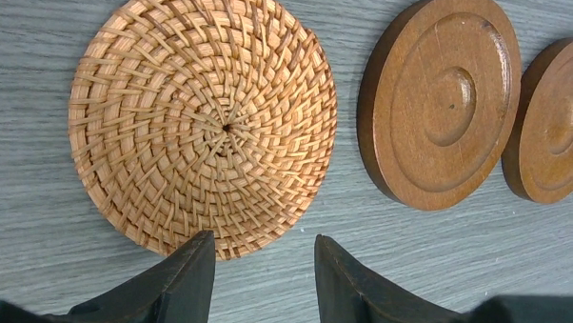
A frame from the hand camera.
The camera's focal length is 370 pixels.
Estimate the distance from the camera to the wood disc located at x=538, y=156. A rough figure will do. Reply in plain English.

It's 24 cm away.

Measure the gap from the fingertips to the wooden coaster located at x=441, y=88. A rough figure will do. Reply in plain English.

Roughly 12 cm.

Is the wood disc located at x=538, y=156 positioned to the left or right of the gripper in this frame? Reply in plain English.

Right!

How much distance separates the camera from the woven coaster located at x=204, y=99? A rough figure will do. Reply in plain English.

Depth: 14 cm.

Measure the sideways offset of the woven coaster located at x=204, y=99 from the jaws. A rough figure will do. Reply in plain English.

Maybe 2 cm left.

